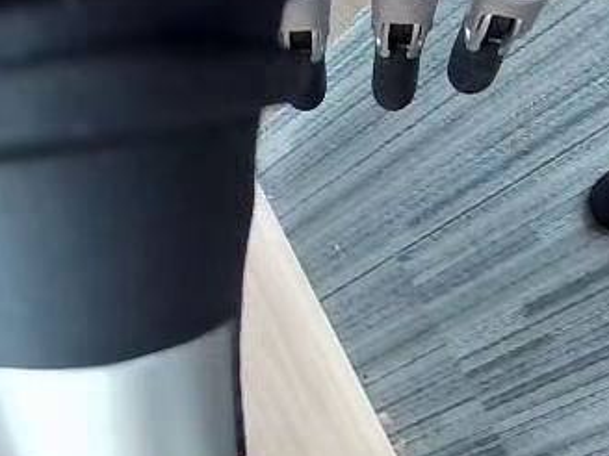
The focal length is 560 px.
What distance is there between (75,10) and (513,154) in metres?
0.603

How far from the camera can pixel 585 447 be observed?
55.4cm

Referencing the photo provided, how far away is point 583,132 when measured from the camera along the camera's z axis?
56.0 cm

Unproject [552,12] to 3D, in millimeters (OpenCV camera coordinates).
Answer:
(255, -223, 574)

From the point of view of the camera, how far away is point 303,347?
2.077 feet

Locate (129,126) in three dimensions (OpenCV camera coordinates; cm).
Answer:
(-1.4, -0.8, 4.6)

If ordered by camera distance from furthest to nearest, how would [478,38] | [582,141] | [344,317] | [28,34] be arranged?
[344,317]
[582,141]
[478,38]
[28,34]

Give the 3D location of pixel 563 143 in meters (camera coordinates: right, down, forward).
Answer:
(0.265, -0.086, 0.569)

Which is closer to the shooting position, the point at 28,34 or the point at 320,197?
the point at 28,34

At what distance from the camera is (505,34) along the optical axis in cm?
15.0

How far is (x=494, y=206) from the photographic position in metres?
0.599

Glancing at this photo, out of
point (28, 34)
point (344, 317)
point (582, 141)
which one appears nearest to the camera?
point (28, 34)

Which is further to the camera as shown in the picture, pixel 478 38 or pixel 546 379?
pixel 546 379

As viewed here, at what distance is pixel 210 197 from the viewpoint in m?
0.054

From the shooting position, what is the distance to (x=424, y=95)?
0.638 meters

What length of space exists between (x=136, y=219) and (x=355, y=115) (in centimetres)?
64.8

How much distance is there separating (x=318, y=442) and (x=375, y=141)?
35.3 centimetres

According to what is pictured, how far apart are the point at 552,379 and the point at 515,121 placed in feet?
0.892

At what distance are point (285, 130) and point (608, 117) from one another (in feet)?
1.211

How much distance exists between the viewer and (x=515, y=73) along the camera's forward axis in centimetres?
59.2

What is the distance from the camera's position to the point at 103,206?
0.047m

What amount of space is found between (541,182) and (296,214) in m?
0.292

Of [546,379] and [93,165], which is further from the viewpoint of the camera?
[546,379]
